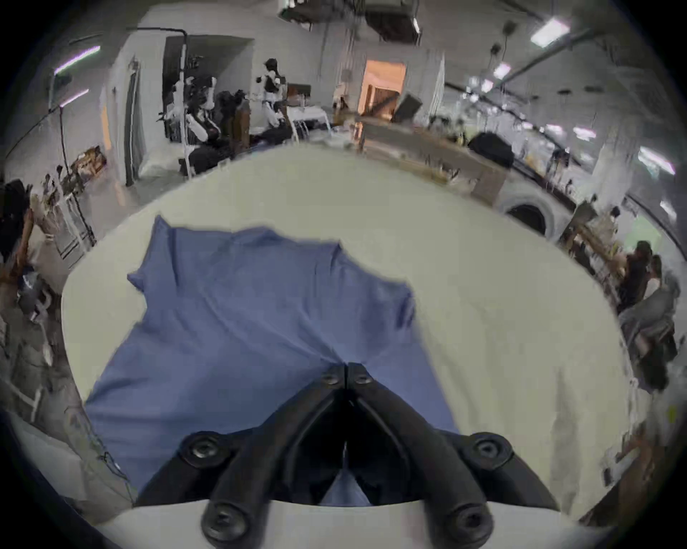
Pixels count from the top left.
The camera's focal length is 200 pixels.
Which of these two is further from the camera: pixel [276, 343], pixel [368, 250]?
Pixel [368, 250] is farther.
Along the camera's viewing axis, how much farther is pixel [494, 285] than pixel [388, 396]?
24.4 cm, approximately.
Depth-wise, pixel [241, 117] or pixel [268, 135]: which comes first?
Pixel [268, 135] is the nearer one.
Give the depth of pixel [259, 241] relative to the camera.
Close to 28.9 cm.
